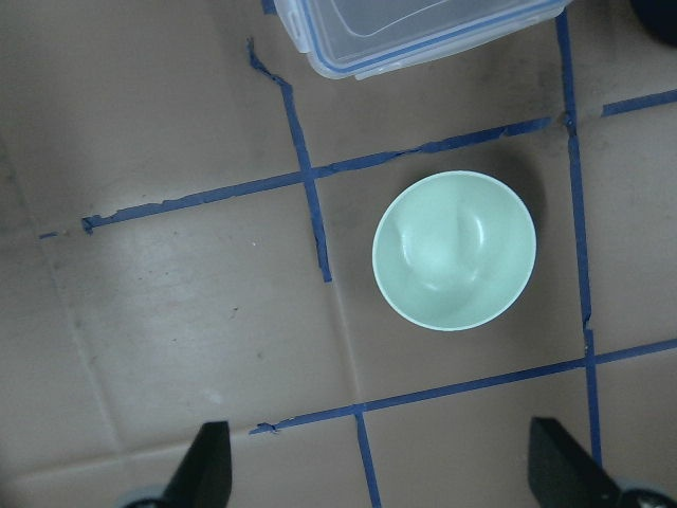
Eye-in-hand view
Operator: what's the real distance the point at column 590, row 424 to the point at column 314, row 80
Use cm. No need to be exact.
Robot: 44
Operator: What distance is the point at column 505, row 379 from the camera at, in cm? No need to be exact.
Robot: 49
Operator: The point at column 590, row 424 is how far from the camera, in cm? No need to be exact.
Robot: 51
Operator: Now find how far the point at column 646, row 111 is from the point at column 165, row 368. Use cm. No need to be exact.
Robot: 50
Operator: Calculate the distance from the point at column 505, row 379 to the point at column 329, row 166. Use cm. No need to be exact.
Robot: 27
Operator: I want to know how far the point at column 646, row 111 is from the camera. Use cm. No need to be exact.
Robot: 43
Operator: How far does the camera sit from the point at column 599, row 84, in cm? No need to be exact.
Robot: 42
